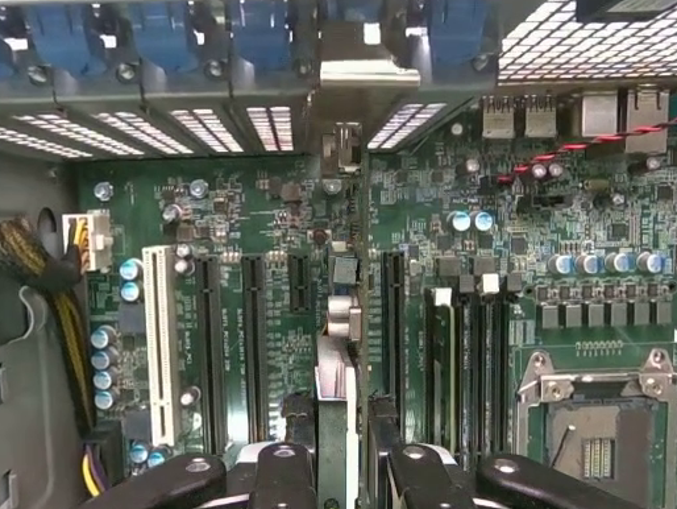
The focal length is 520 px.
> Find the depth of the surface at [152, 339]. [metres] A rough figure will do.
Maybe 0.21 metres.
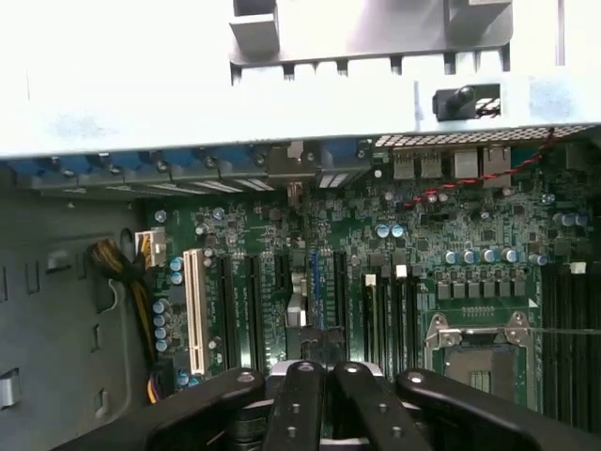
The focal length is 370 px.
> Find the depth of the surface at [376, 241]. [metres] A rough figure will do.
Maybe 0.26 metres.
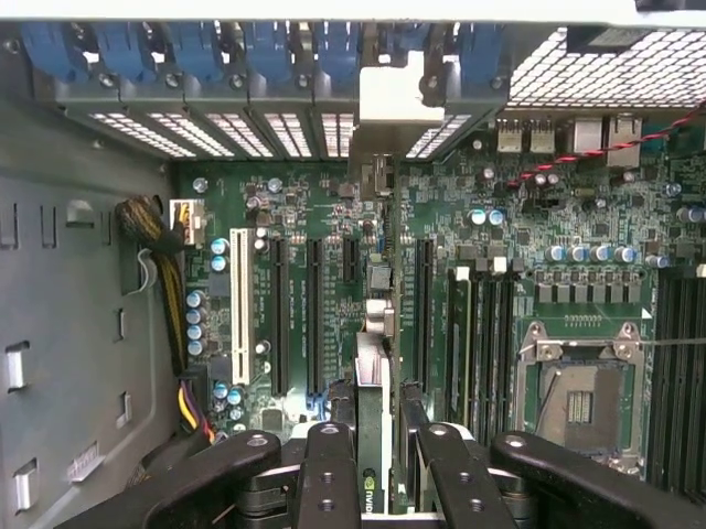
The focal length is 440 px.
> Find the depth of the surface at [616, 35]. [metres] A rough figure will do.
Maybe 0.11 metres.
